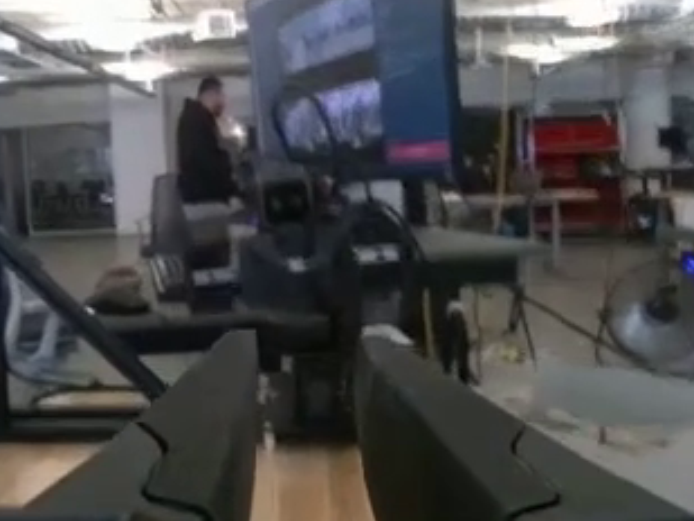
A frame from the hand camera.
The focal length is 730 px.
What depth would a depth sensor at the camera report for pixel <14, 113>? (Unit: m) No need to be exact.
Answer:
Estimated at 4.7 meters.
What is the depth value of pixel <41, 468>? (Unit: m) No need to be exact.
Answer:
0.7 meters from the camera.
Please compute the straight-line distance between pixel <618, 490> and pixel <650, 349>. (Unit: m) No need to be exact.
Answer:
Best guess: 4.4 meters.
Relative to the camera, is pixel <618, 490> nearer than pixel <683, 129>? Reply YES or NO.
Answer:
YES.
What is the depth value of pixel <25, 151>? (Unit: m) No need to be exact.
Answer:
Approximately 4.8 meters.
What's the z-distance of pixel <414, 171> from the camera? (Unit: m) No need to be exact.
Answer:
That's 1.1 meters.
